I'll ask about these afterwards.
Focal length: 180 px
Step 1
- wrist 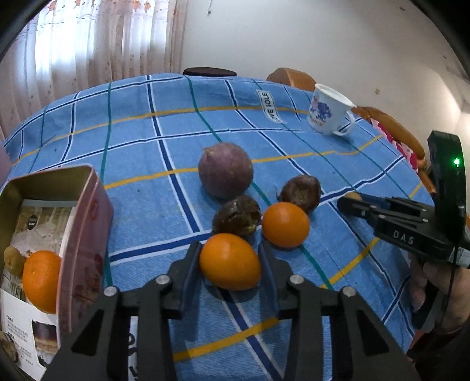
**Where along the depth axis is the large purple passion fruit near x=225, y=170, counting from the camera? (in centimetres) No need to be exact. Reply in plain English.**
The camera is separated from the large purple passion fruit near x=225, y=170 by 14 cm.

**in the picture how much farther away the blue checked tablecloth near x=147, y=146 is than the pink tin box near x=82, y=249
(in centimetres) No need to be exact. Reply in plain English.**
The range offset of the blue checked tablecloth near x=147, y=146 beyond the pink tin box near x=82, y=249 is 13 cm.

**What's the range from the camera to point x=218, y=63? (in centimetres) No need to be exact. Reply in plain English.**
From the viewpoint of this photo, point x=218, y=63 is 184 cm away.

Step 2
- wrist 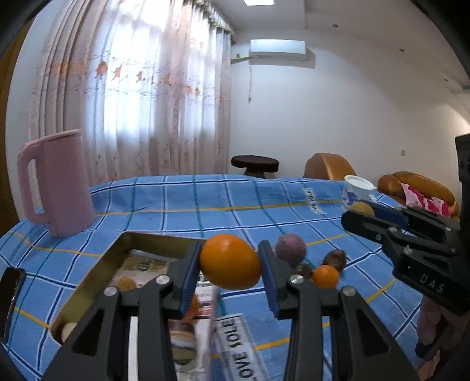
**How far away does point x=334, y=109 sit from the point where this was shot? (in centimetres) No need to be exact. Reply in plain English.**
The estimated depth of point x=334, y=109 from the camera is 198 cm.

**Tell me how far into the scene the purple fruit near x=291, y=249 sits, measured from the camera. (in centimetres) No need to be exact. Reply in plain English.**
The camera's distance to the purple fruit near x=291, y=249 comes out to 24 cm.

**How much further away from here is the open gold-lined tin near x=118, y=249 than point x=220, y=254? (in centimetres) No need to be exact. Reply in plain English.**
In this image, the open gold-lined tin near x=118, y=249 is behind point x=220, y=254 by roughly 12 cm.

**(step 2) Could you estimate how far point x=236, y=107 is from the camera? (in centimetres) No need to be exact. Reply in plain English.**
Along the camera's viewing axis, point x=236, y=107 is 240 cm out.

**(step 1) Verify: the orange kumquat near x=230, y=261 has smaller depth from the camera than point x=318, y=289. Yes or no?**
no

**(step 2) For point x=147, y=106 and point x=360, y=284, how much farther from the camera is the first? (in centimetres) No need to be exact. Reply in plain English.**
Behind point x=360, y=284, at a greater camera distance, sits point x=147, y=106, by 91 cm.

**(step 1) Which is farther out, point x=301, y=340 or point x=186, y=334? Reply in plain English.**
As for point x=301, y=340 and point x=186, y=334, the farther away is point x=186, y=334.

